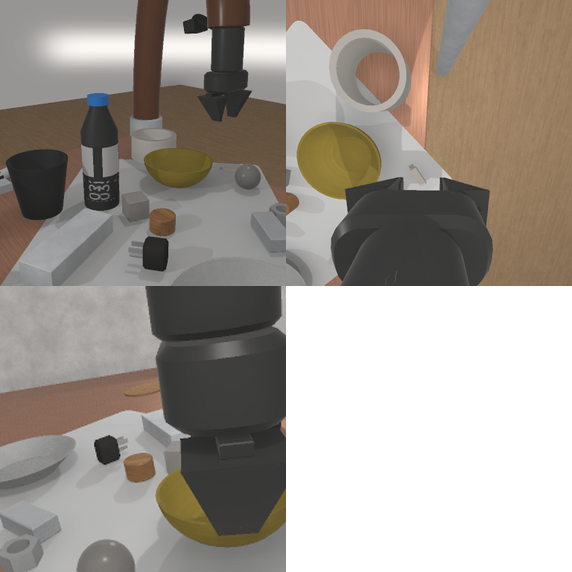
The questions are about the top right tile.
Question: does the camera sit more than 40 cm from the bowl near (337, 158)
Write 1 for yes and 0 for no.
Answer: 0

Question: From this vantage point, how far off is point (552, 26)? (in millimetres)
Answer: 936 mm

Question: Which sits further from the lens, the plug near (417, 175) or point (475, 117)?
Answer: point (475, 117)

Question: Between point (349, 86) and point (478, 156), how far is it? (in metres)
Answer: 1.080 m

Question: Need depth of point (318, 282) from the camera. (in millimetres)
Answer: 331 mm

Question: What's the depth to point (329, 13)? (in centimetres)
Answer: 21.0 cm

